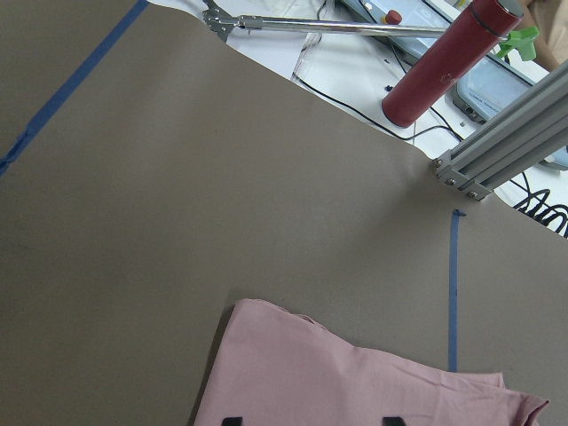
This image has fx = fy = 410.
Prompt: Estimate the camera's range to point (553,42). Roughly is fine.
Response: 128 cm

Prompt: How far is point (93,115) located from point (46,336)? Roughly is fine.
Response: 18 cm

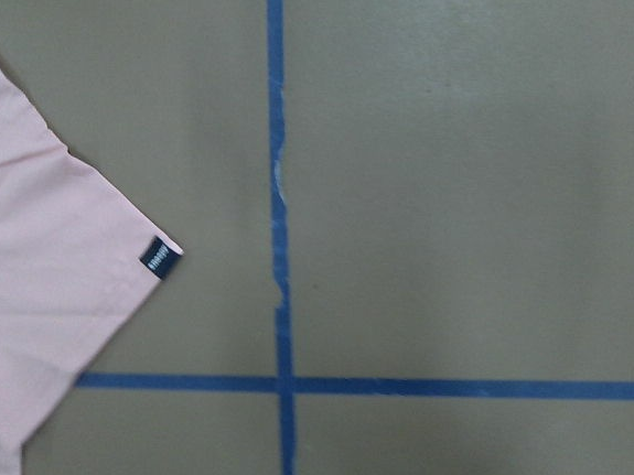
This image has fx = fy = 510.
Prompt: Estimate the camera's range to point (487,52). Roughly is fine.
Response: 29 cm

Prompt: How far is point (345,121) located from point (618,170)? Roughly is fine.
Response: 15 cm

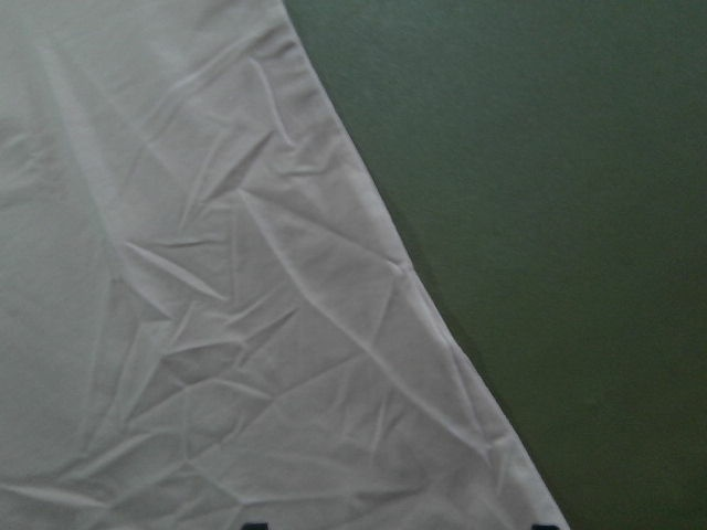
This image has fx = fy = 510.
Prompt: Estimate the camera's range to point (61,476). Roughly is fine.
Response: 21 cm

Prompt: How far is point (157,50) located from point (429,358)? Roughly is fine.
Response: 18 cm

